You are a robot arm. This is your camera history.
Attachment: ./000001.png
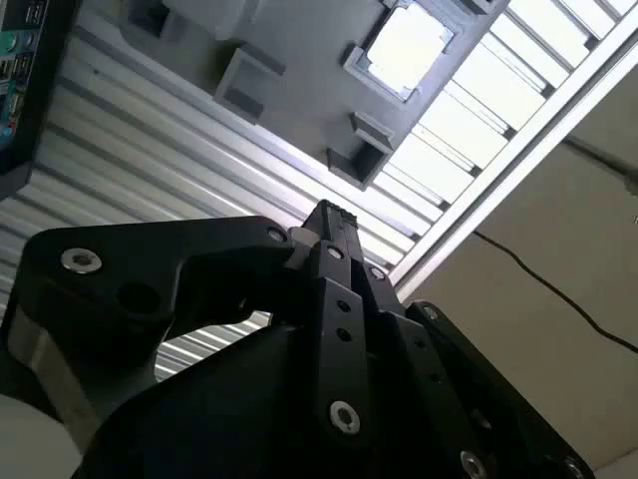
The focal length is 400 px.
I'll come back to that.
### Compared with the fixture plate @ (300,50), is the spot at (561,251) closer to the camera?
No

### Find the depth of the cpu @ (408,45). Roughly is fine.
Roughly 0.27 metres

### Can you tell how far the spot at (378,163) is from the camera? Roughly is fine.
Roughly 0.29 metres

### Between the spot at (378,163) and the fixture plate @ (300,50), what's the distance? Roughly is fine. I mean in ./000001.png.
Roughly 0.10 metres

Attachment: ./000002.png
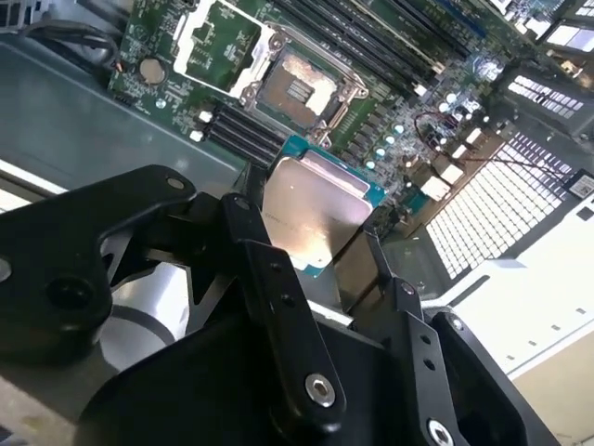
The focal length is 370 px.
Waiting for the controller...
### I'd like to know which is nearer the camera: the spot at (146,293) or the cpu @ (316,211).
The cpu @ (316,211)

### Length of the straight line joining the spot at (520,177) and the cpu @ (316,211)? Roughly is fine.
Roughly 0.21 metres

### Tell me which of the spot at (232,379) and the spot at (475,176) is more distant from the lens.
The spot at (475,176)

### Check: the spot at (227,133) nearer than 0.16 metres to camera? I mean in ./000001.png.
No

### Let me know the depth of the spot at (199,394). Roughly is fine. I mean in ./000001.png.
Roughly 0.06 metres

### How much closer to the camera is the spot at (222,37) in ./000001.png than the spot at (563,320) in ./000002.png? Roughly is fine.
0.35 metres

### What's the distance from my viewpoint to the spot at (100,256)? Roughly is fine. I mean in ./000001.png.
Roughly 0.07 metres

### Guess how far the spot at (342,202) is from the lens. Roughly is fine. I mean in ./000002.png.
Roughly 0.14 metres

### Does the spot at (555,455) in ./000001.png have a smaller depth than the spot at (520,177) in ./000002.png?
Yes

